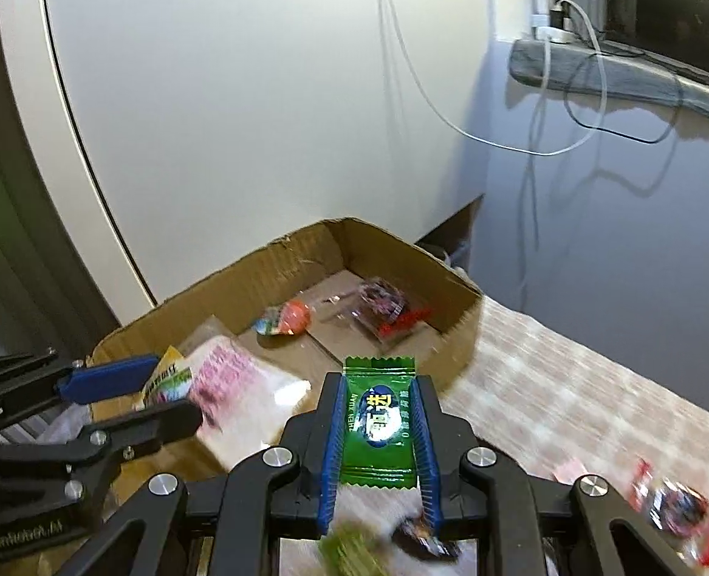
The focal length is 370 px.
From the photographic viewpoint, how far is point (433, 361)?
0.211 m

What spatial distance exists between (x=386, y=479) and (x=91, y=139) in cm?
30.7

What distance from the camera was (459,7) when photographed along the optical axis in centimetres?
43.6

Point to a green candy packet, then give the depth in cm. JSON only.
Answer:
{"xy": [379, 421], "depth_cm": 11.2}

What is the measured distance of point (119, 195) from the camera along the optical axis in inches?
10.50

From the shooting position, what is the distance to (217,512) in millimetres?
64

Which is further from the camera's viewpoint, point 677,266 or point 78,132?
point 677,266

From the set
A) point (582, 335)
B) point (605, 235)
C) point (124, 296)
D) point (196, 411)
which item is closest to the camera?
point (196, 411)

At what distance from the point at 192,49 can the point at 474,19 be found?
46.1 centimetres

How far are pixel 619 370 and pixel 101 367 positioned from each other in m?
0.349

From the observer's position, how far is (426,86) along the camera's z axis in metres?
0.471

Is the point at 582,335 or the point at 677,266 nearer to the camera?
the point at 677,266

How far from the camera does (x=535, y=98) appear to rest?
526 mm

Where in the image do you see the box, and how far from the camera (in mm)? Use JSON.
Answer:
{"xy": [457, 284], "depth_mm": 253}

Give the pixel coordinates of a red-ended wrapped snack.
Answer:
(681,509)

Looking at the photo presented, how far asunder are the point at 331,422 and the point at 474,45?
627 millimetres

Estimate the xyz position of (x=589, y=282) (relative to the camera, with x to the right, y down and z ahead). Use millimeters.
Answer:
(458, -11, 631)

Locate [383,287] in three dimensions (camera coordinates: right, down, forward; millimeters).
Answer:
(22, 0, 282)

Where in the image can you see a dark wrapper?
(423, 539)

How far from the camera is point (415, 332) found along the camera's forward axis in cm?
29.4

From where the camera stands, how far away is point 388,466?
10.2 centimetres
